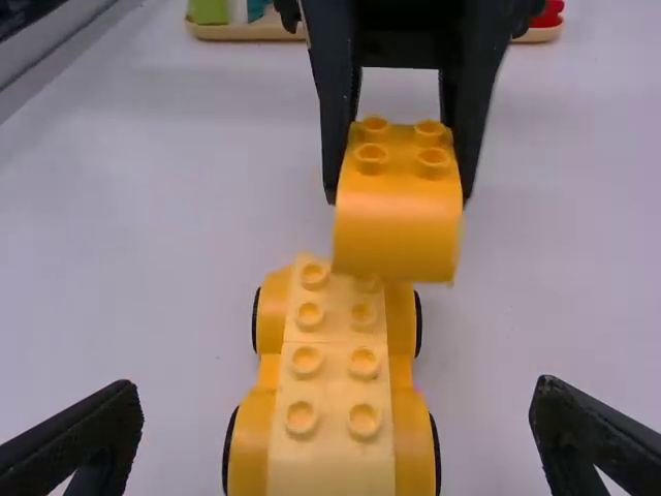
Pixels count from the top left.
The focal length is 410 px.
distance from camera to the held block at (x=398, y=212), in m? Maybe 0.100 m.
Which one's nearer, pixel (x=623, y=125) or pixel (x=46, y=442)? Pixel (x=46, y=442) is closer to the camera.
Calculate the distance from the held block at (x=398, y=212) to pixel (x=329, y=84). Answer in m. ~0.042 m
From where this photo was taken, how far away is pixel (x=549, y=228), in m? It's roughly 0.212 m from the lens.
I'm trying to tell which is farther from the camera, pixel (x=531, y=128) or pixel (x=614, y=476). The farther one is pixel (x=531, y=128).
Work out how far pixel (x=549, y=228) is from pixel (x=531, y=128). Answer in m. 0.104 m
